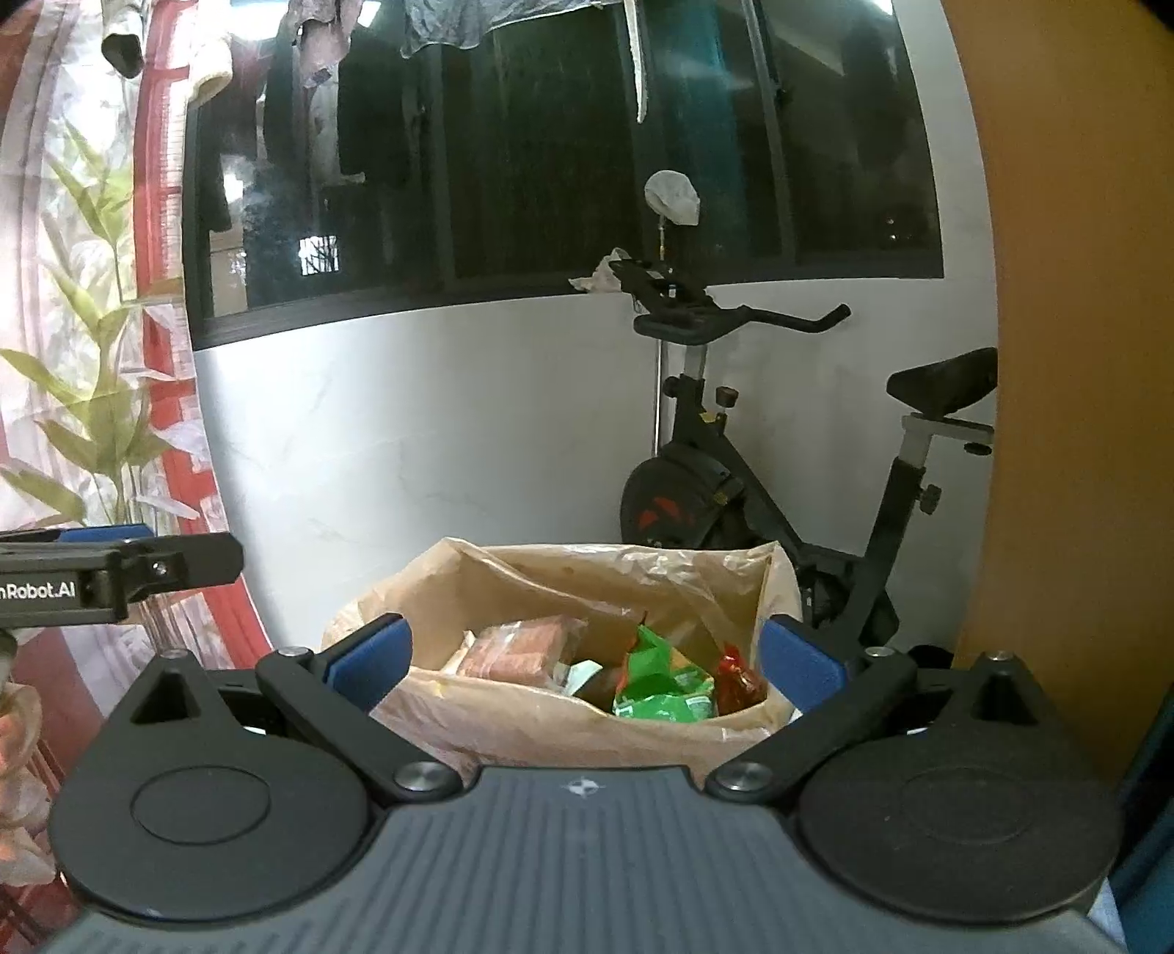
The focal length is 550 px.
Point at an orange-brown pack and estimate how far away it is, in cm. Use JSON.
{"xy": [525, 646], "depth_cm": 44.2}
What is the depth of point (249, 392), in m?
1.141
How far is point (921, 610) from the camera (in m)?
1.174
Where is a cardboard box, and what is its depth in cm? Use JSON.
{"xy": [529, 727], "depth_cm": 27.6}
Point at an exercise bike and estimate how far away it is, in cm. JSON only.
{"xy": [742, 485], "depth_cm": 140.1}
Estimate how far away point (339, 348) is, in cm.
127.7
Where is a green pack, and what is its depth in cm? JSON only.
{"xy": [661, 690], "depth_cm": 34.5}
